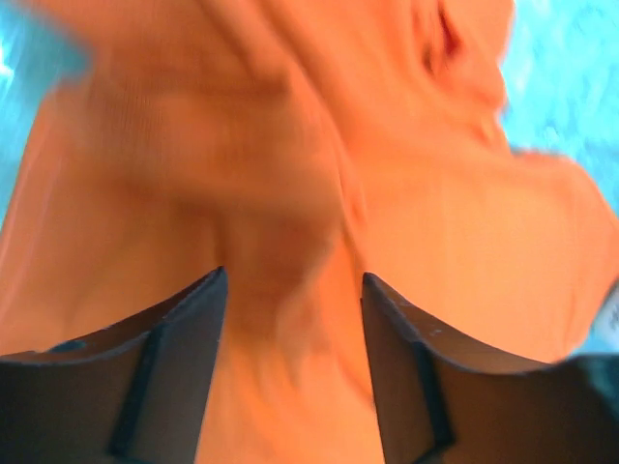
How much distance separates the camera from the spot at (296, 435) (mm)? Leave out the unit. 234
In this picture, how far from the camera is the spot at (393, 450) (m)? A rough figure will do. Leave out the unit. 0.09
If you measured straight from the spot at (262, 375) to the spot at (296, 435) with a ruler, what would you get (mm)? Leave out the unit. 59
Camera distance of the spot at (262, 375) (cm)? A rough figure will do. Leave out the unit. 20
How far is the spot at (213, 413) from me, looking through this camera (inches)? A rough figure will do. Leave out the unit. 8
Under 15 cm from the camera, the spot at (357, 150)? No
